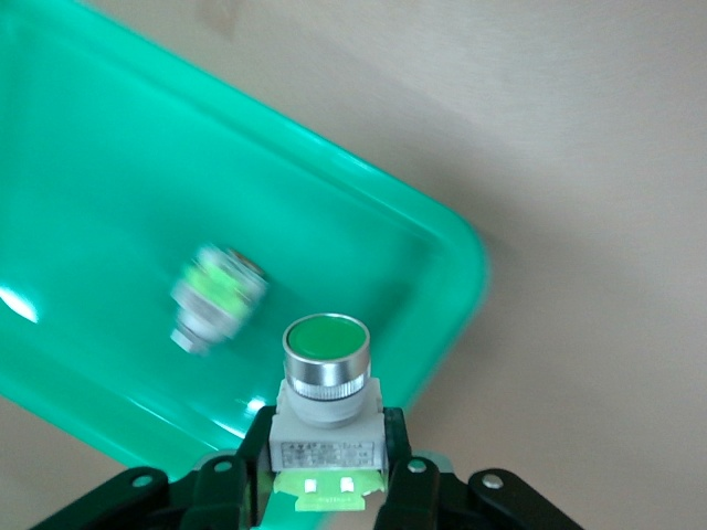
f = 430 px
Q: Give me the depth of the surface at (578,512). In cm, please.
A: 29.0 cm
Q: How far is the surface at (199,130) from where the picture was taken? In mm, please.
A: 247 mm
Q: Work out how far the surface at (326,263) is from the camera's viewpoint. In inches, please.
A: 10.3 in
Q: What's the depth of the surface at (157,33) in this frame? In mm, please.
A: 230 mm
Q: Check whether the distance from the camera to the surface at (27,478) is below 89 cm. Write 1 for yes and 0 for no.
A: 1
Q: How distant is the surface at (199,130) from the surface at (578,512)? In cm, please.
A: 34.8 cm
